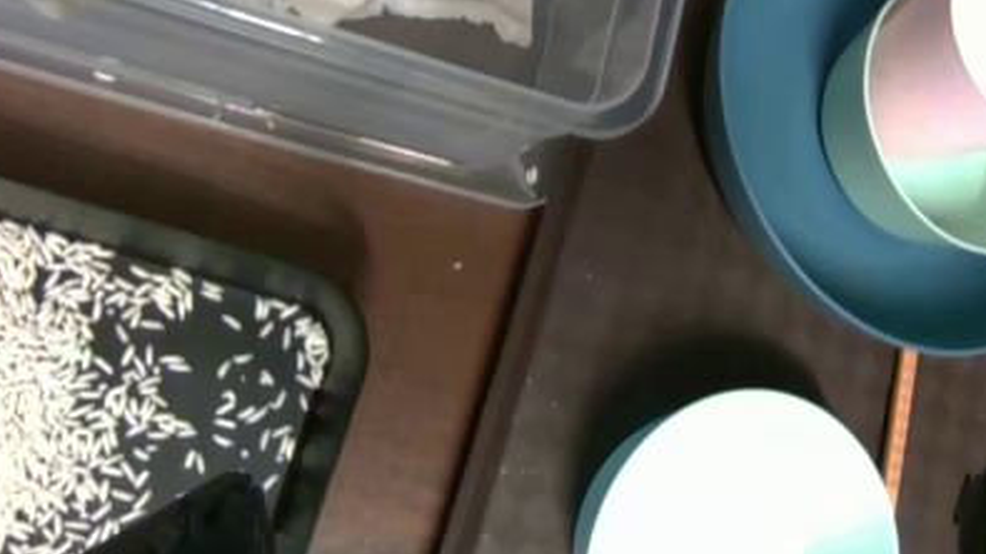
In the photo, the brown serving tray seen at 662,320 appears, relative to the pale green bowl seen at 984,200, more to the left.
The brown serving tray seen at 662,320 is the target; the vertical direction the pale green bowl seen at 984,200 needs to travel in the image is down.
